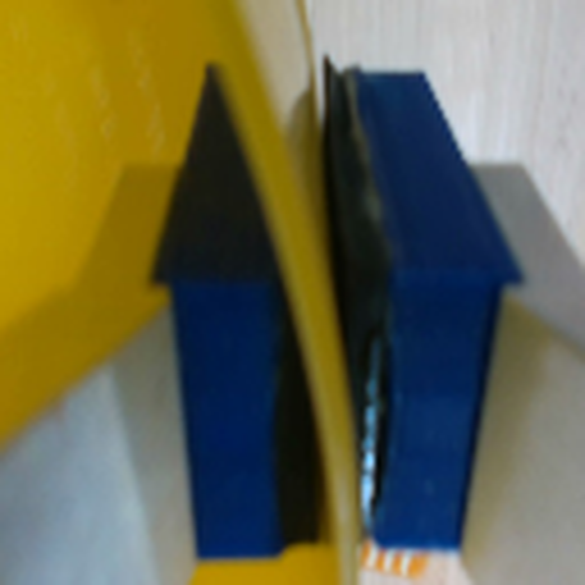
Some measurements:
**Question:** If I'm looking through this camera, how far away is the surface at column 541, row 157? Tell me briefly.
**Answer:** It's roughly 0.345 meters from the lens.

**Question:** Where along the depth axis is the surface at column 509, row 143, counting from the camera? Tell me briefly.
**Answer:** 0.342 meters or so.

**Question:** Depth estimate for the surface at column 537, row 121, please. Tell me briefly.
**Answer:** The depth is 0.336 meters.

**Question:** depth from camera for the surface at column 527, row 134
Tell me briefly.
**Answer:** It's about 0.340 meters away.

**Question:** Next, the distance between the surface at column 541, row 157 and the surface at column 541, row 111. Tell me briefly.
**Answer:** Estimated: 0.022 meters.

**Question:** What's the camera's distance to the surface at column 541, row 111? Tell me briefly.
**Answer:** 0.333 meters, roughly.

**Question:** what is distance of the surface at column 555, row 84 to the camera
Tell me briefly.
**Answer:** It's 0.326 meters away.

